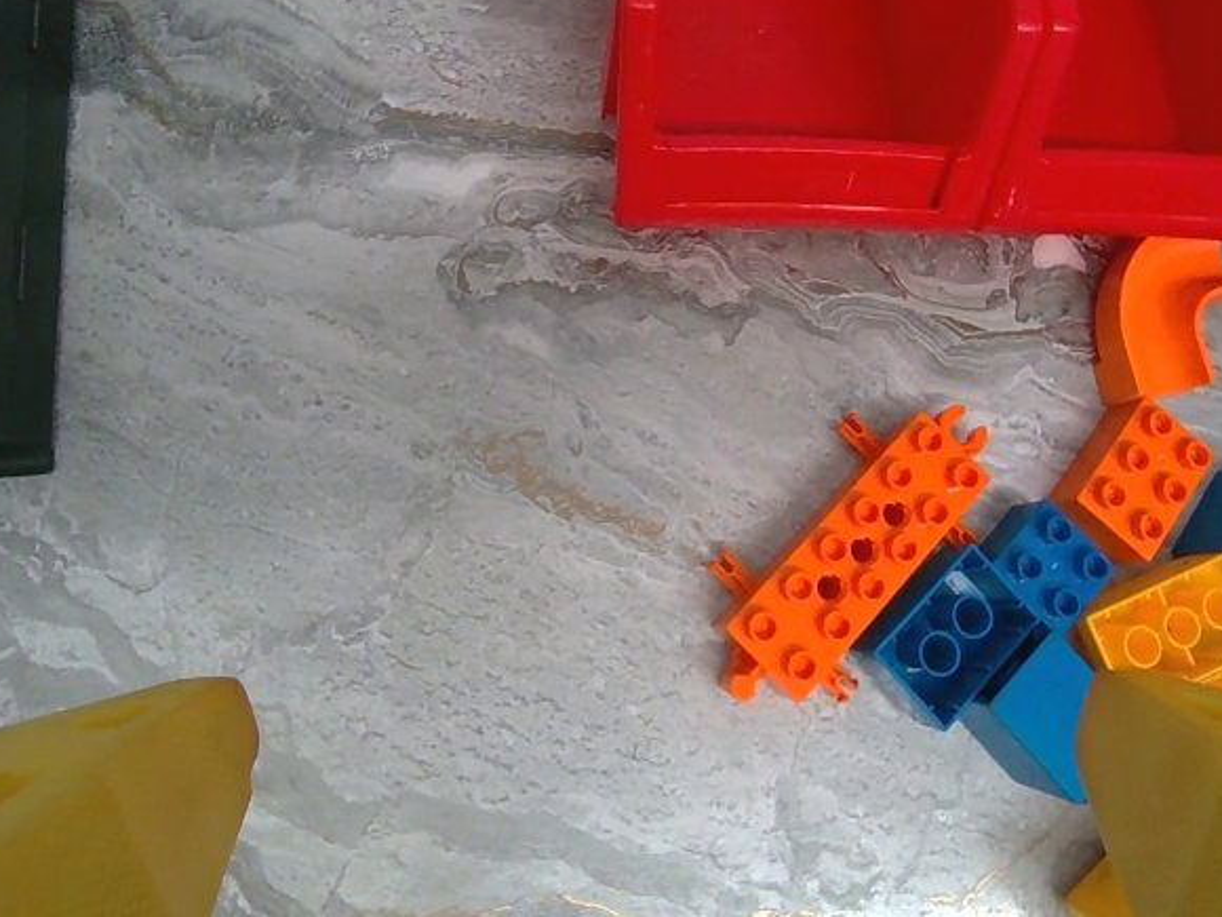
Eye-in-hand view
- the orange brick seen at x=1138, y=469 depth value: 271 mm
- the orange brick seen at x=1138, y=469 end-to-end length: 50 mm
